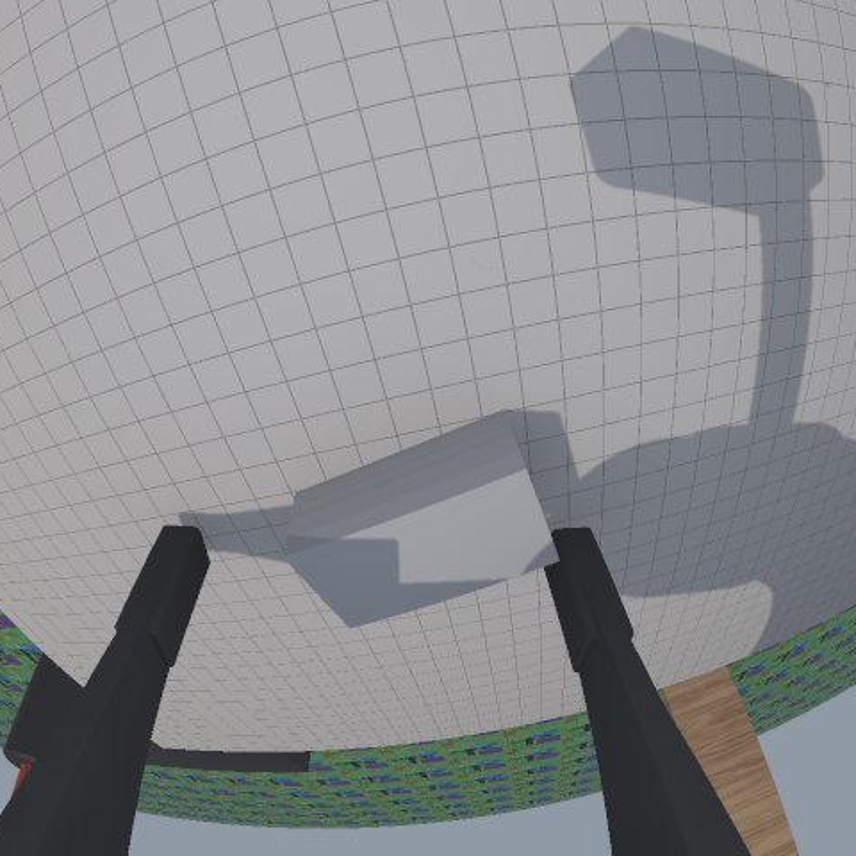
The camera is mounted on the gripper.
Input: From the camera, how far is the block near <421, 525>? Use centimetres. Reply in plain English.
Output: The block near <421, 525> sits about 9.8 centimetres away.
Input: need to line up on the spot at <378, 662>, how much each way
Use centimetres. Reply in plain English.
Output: Move 0.0 centimetres right and 6.7 centimetres down to align with the spot at <378, 662>.
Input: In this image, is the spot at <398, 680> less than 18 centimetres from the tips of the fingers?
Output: Yes.
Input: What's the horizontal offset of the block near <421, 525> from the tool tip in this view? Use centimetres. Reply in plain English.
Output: It comes to 1.0 centimetres right.
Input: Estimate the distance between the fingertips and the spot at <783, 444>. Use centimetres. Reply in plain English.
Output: Roughly 12.5 centimetres.
